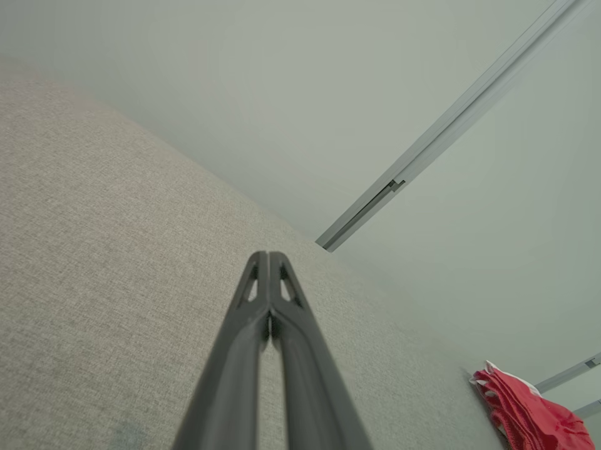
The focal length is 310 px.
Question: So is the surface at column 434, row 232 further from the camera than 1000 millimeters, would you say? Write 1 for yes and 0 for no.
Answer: 0

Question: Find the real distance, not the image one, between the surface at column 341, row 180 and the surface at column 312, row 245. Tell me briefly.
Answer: Close to 306 millimeters.

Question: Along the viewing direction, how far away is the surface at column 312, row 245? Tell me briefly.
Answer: Estimated at 463 millimeters.

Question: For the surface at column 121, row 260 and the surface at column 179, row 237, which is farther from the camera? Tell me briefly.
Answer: the surface at column 179, row 237

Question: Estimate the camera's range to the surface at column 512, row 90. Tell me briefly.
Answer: 632 millimeters from the camera.

